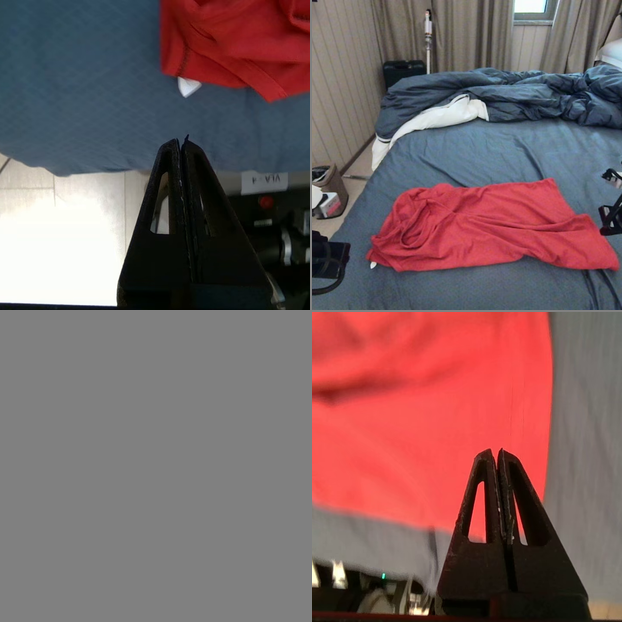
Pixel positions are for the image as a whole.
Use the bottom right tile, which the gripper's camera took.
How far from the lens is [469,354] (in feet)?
0.505

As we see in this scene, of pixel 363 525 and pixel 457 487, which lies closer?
pixel 457 487

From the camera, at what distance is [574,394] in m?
0.156

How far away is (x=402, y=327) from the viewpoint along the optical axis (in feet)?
0.495

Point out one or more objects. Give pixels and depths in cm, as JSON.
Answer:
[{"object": "garment", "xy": [366, 420], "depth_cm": 16.9}]

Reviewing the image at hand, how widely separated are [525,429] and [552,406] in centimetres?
2.0

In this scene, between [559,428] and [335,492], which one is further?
[335,492]

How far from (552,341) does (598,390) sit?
0.038 m

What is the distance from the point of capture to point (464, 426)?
0.547ft

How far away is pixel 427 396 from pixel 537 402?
0.206ft

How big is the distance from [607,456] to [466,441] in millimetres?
87

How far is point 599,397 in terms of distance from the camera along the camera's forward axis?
6.19 inches

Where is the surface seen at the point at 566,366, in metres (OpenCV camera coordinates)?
(0.054, -0.054, 0.151)

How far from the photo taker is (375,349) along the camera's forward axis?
15.6cm

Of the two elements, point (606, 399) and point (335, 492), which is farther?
point (335, 492)

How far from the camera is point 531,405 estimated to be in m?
0.159

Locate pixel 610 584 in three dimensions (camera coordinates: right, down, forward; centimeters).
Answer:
(11.6, 9.5, 22.2)

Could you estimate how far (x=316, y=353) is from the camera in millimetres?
160
